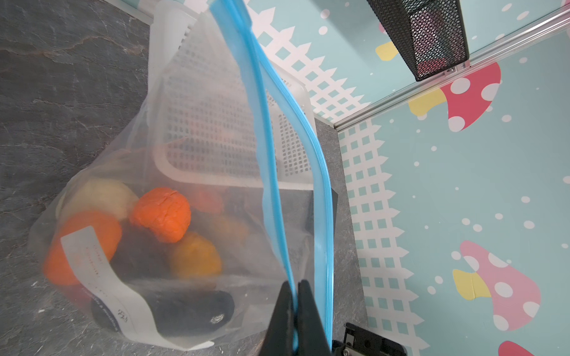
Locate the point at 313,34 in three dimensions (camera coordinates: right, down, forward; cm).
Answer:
(6.9, -32.1, 49.3)

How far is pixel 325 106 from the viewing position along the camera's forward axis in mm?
772

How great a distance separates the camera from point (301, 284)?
0.09 meters

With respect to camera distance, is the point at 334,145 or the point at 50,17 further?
the point at 334,145

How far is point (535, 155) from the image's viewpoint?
49.2cm

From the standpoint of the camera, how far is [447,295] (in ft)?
1.91

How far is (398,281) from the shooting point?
675 millimetres

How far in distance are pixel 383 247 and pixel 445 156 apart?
1.102 ft

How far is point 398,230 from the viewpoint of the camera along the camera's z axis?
69.3 centimetres

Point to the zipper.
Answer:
[265, 122]

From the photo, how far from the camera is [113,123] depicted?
32.3 centimetres

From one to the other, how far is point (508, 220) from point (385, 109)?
0.47m

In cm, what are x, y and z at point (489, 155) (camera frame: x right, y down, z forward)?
(56.1, -5.7, 55.1)

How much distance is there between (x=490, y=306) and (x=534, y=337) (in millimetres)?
82

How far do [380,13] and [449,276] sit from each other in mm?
656

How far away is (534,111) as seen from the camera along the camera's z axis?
0.50 m

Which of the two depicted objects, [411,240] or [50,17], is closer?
[50,17]

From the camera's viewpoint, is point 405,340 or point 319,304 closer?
point 319,304
